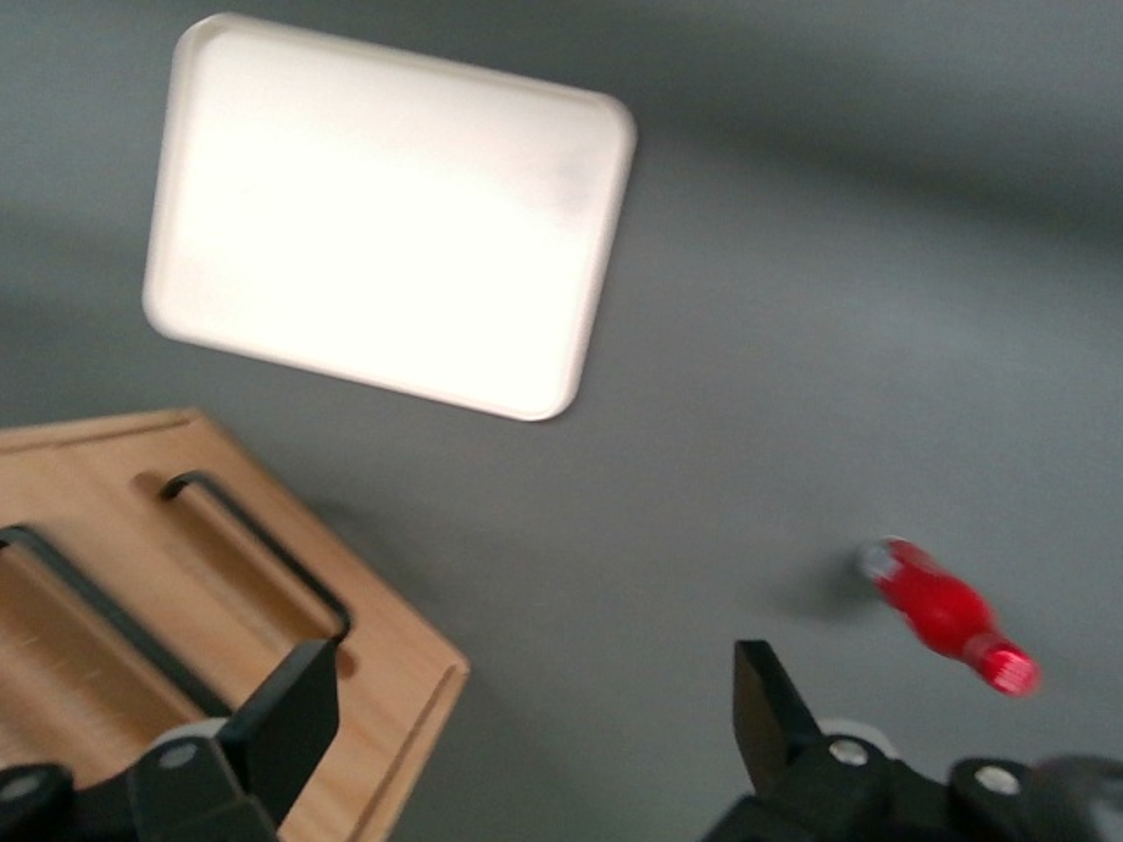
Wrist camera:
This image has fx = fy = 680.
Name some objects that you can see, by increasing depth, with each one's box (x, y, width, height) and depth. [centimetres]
1. wooden drawer box: [0, 410, 469, 432], 43.9 cm
2. red bottle: [860, 539, 181, 157], 44.8 cm
3. white rectangular tray: [144, 14, 489, 405], 56.5 cm

